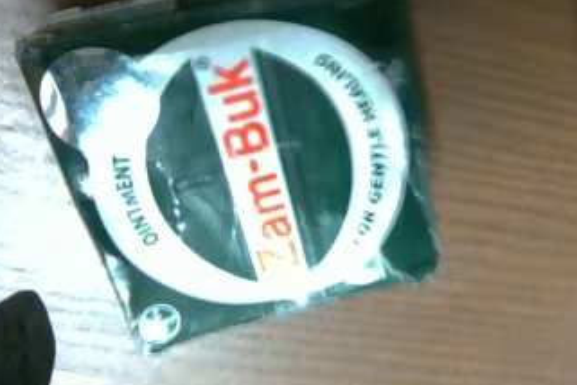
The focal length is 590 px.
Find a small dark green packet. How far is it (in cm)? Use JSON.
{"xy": [229, 96], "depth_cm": 9.2}
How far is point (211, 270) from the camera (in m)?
0.101
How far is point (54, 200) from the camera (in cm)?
12.2
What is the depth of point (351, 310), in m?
0.148
